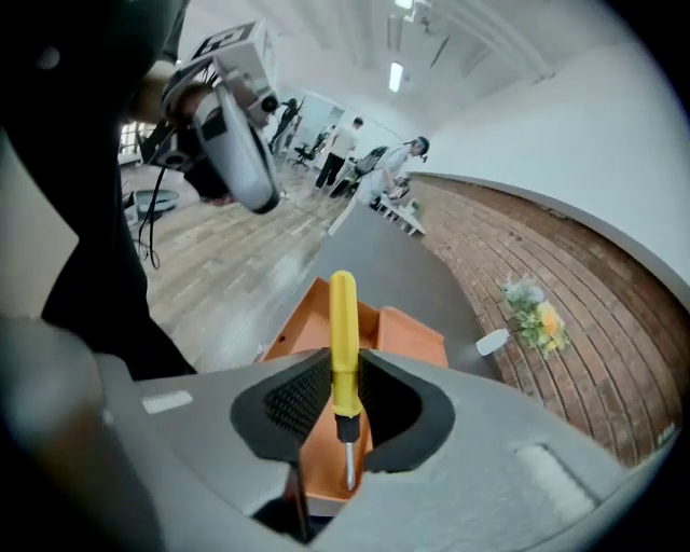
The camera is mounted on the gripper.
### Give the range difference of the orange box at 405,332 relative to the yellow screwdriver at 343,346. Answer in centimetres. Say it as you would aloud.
Thirteen centimetres

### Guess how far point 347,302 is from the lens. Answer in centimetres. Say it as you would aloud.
Twelve centimetres

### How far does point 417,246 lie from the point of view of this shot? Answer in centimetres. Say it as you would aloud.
Ninety-eight centimetres

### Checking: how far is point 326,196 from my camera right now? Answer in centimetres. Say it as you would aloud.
Three hundred twenty-nine centimetres

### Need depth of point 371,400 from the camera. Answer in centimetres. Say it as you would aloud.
Eight centimetres

